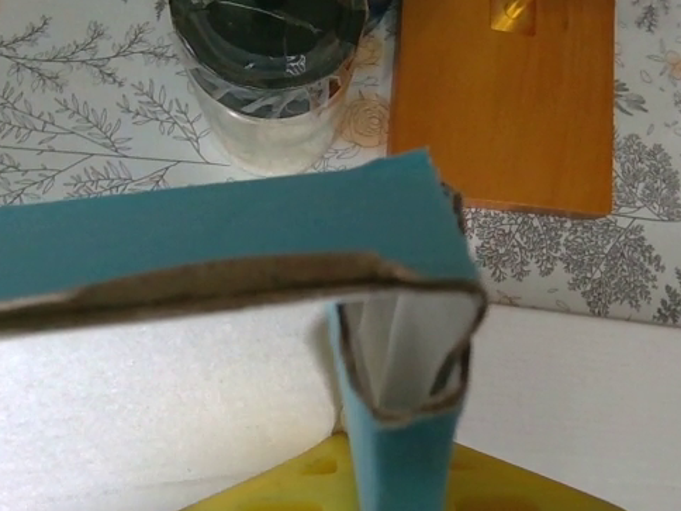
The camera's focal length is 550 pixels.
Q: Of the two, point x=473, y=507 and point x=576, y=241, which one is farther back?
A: point x=576, y=241
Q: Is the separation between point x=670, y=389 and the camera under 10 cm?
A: no
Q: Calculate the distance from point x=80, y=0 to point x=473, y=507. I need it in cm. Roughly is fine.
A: 30
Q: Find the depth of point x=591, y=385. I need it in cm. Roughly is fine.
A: 25
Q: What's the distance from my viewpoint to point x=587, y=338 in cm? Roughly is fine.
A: 26
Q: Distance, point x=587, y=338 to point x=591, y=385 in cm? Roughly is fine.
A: 2
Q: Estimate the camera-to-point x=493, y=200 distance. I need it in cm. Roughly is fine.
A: 27
